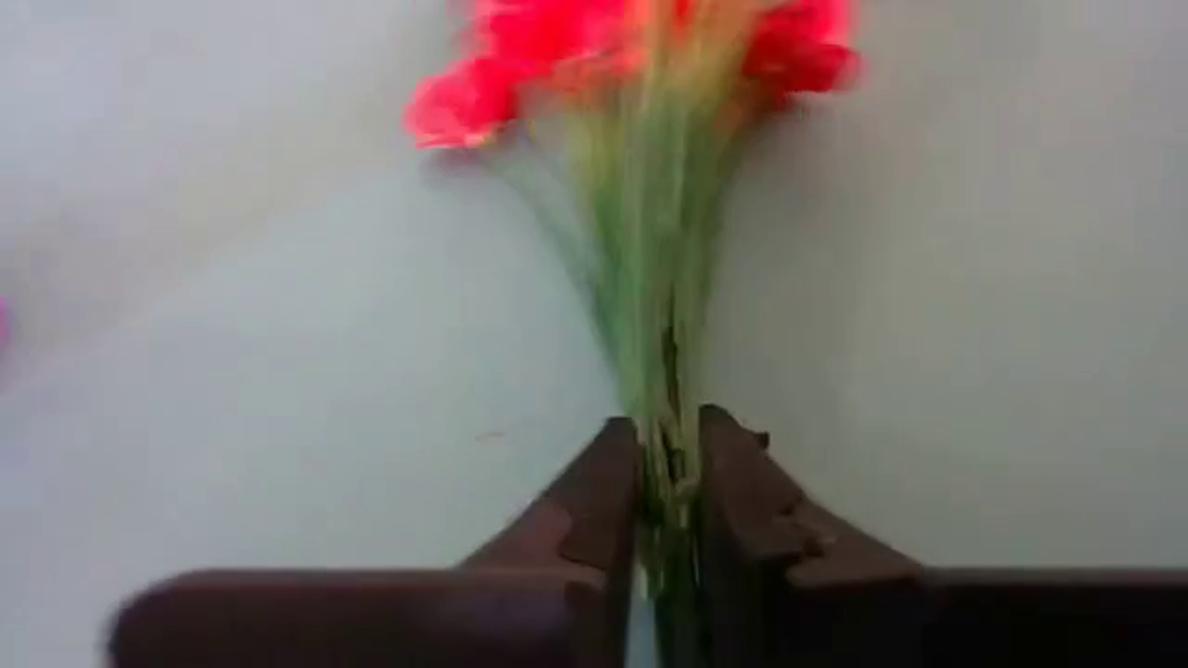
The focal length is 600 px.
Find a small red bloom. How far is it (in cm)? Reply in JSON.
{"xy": [464, 101], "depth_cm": 15.9}
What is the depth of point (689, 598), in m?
0.090
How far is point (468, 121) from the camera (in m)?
0.160
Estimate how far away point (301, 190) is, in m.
0.170
